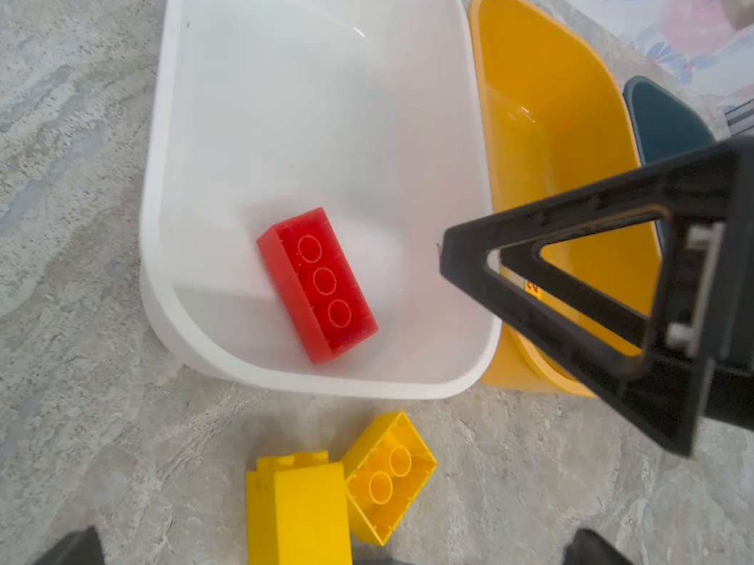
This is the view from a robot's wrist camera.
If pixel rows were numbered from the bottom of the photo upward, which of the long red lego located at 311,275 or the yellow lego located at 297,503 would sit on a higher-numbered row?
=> the long red lego
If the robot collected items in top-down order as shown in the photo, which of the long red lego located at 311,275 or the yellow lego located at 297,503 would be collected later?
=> the yellow lego
